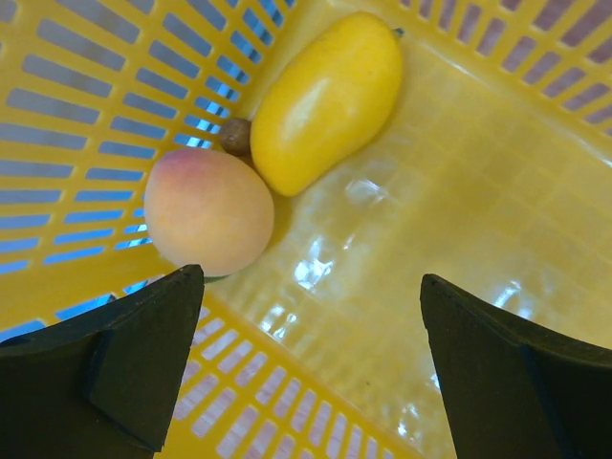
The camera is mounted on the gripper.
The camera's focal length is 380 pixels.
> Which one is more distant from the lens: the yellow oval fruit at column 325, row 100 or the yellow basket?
The yellow basket
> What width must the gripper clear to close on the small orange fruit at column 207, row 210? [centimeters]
7.9 centimetres
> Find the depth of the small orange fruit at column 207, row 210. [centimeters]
21.3 centimetres
